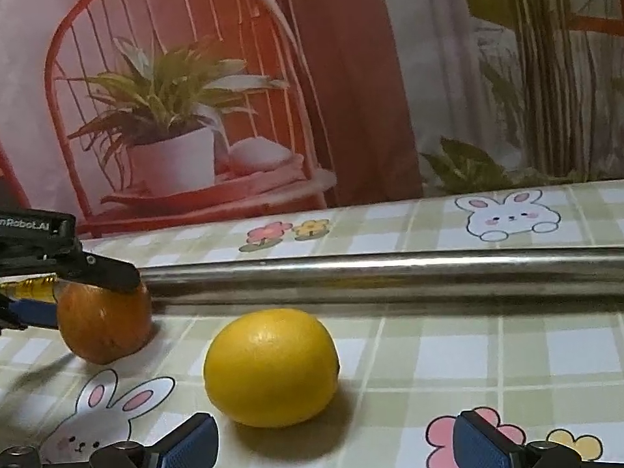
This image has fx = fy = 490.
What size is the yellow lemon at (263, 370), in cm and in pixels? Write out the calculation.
True size ≈ 6.2 cm
Opposite edges: (203, 380), (338, 358)
Size in pixels = √((338 − 203)² + (380 − 358)²) = 137 px
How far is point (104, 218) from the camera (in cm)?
72.2
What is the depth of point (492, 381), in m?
0.216
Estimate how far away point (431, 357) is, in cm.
24.0
